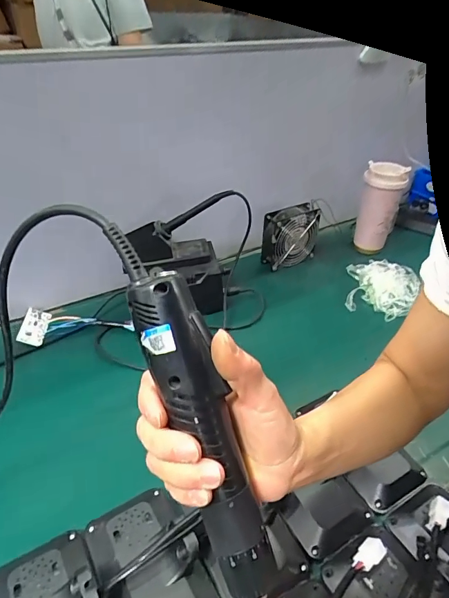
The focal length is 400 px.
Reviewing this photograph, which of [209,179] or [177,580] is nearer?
[177,580]

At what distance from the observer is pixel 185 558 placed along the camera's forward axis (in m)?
0.380

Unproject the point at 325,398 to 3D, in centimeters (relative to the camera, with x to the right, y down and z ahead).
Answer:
(14.1, 14.0, 56.7)

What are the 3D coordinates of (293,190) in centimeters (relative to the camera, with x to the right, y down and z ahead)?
(15.6, -24.4, 90.3)

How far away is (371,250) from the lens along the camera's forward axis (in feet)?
2.980

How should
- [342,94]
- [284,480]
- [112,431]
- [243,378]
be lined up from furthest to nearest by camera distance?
[342,94] → [112,431] → [284,480] → [243,378]

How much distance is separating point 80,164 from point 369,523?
1.795 feet

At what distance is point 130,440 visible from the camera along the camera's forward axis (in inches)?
21.60

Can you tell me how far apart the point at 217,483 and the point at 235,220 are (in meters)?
0.591

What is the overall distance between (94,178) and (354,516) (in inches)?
20.88

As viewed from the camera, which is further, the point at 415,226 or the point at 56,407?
the point at 415,226

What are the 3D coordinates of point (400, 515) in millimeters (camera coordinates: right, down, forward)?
(191, 235, 438)

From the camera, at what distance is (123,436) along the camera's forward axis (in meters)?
0.550

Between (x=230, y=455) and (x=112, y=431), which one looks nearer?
(x=230, y=455)

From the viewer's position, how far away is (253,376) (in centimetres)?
23.3

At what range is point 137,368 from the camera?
62.2cm

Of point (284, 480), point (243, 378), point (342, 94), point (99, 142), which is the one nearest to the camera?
point (243, 378)

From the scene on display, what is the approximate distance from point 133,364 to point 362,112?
728 mm

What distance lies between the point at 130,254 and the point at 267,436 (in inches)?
5.54

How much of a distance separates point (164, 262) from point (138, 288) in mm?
468

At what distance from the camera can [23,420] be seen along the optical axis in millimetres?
532

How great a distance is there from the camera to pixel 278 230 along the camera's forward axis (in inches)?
31.34

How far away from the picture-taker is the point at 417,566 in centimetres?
38.4
